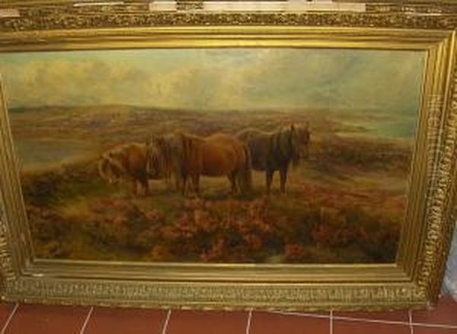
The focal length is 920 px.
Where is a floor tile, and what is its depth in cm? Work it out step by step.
Pixel: (376, 316)
Opposite edges: (333, 314), (408, 316)
Size in the image = sqrt((408 - 333)^2 + (316 - 314)^2) = 75 px
Actual size: about 20.0 cm
Depth = focal length * actual size / size in the image = 920 * 20.0 / 75 = 245.3 cm
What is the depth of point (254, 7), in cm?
207.7
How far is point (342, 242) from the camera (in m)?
2.37
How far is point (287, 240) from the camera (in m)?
2.37
